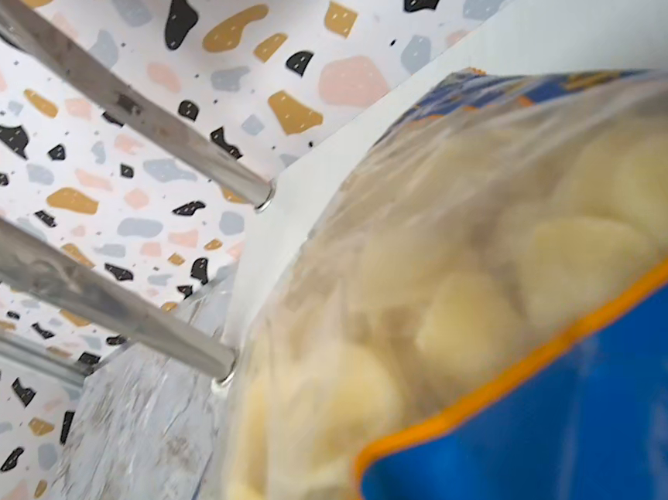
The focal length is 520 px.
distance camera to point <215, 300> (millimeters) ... 610
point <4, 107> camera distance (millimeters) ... 501
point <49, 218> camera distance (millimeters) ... 615
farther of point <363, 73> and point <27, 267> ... point <363, 73>
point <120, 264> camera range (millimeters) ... 679
